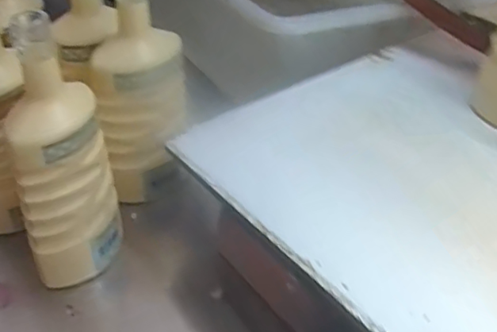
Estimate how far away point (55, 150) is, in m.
0.474
